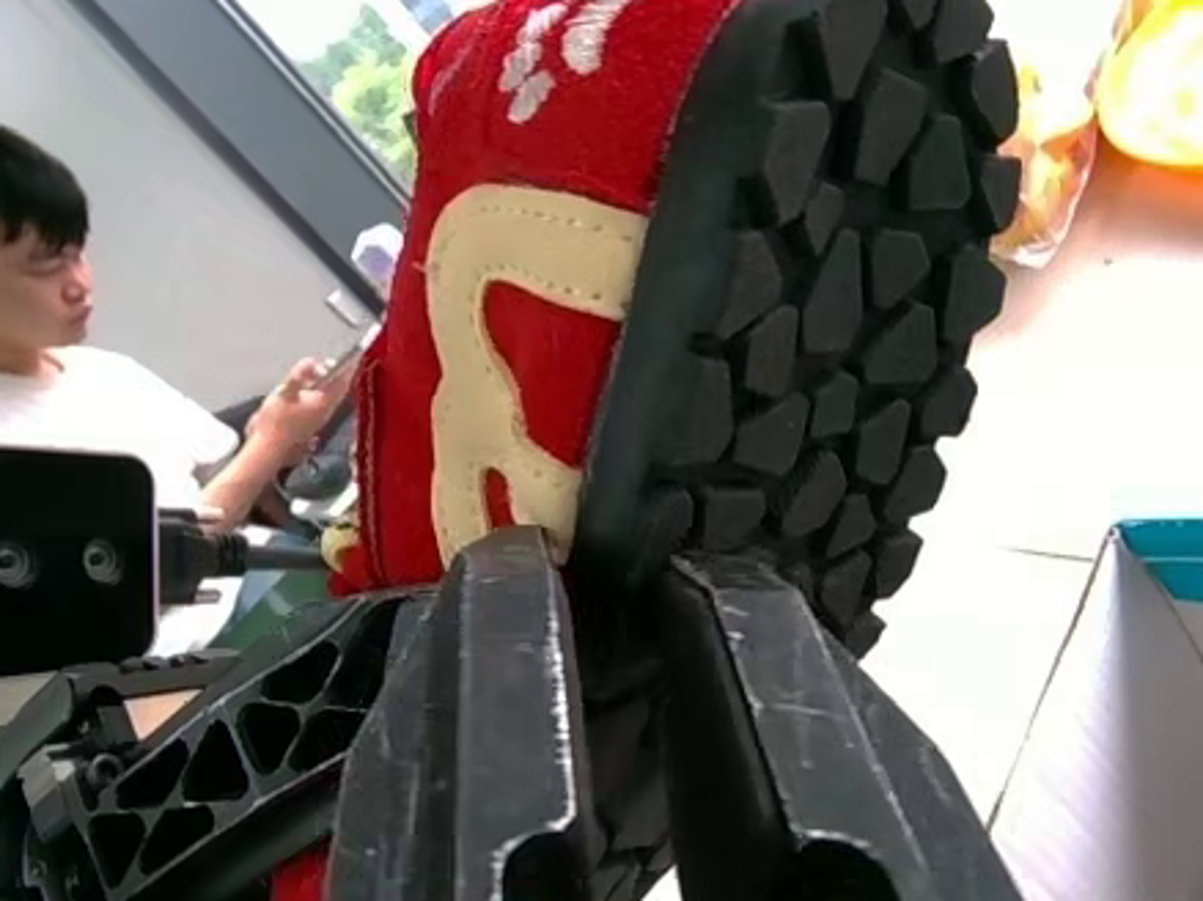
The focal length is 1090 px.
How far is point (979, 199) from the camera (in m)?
0.120
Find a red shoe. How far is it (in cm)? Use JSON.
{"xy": [693, 292], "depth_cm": 10.1}
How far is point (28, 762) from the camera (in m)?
0.147
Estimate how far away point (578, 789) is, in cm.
6.3
